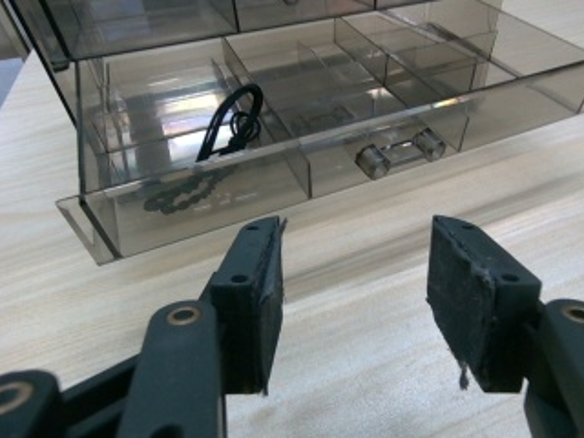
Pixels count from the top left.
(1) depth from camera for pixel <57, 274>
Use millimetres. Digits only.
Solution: 183
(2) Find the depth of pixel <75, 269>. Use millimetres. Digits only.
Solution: 185
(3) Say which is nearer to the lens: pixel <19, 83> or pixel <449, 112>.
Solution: pixel <449, 112>
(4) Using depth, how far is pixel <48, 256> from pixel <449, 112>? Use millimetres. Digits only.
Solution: 188
